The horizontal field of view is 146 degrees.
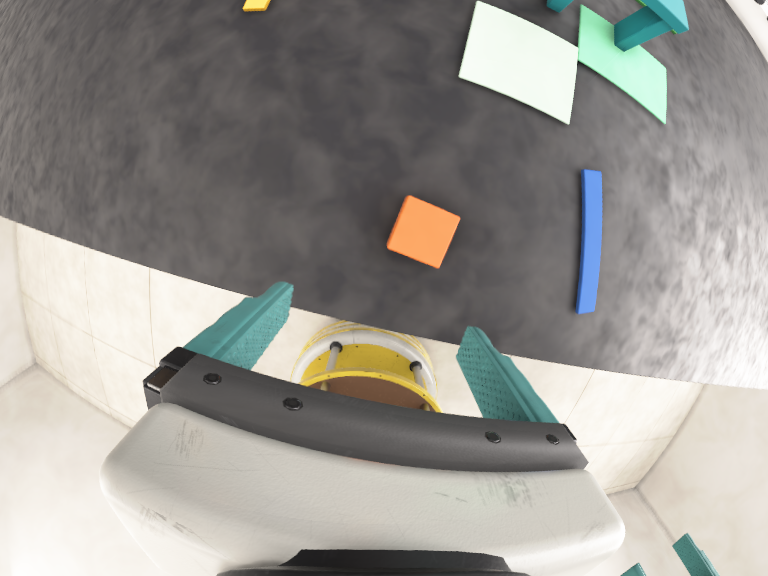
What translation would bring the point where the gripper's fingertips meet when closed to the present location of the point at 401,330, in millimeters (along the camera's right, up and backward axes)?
(23, -26, -151)

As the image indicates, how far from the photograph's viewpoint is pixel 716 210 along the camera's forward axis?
291 mm

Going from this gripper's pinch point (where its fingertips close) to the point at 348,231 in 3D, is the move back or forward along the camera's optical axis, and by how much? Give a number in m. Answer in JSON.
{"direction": "forward", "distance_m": 0.120}

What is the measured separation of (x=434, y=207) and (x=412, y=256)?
0.052m

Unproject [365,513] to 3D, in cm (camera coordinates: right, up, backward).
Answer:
(-0.3, -3.7, -4.0)

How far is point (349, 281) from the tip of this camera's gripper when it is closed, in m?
0.142

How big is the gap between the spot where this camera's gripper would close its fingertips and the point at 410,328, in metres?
0.156

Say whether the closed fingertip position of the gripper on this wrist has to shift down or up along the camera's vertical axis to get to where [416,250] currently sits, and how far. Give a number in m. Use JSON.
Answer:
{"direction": "up", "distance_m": 0.058}

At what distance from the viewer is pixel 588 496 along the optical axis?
0.047 metres

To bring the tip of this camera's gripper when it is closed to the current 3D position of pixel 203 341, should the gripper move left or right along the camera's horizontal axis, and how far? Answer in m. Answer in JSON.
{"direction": "left", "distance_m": 0.059}

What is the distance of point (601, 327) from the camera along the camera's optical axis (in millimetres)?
343

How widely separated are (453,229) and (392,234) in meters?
0.059

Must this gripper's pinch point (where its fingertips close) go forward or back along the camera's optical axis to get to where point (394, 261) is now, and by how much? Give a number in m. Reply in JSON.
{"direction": "forward", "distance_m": 0.129}

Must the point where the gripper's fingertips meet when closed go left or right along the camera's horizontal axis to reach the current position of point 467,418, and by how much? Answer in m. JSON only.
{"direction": "right", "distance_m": 0.026}

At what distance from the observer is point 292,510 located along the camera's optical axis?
3.7 centimetres

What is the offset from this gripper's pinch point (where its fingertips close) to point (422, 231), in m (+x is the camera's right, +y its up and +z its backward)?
(0.040, 0.076, -0.096)

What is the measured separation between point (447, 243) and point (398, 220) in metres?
0.052

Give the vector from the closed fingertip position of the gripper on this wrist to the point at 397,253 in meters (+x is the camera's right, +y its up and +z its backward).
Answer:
(0.018, 0.058, -0.127)

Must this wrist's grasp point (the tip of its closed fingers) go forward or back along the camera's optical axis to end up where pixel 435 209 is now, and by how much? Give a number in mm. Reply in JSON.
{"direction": "forward", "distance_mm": 91}

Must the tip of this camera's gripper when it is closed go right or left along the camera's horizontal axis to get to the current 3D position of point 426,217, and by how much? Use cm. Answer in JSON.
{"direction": "right", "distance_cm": 4.4}
